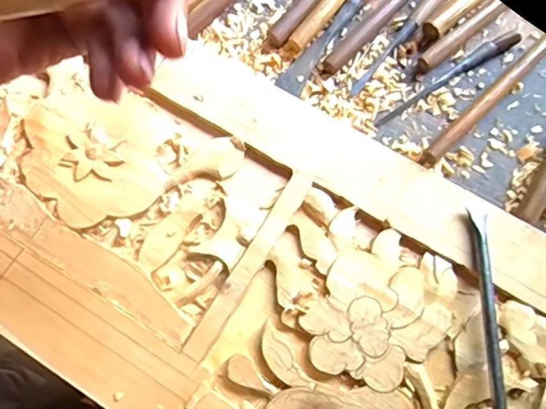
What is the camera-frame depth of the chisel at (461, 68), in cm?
43.7
